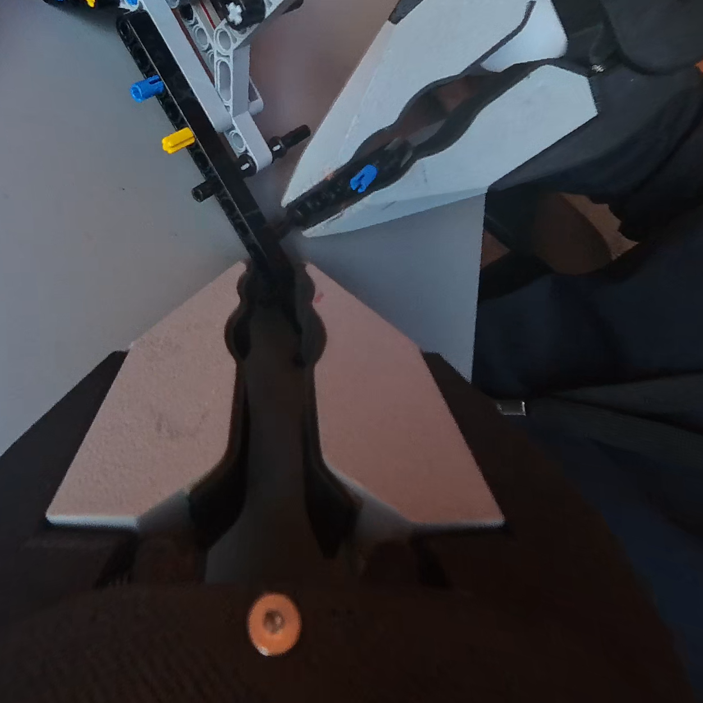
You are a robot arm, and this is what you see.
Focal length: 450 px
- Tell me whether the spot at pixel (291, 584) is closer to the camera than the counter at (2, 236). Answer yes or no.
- no
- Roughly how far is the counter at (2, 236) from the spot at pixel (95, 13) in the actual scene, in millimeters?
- 85 mm
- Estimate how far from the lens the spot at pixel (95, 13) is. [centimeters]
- 12.8 cm
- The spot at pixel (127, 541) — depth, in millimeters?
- 61 mm
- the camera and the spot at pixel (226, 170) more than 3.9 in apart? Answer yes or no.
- yes
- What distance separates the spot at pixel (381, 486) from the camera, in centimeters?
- 7.2 cm
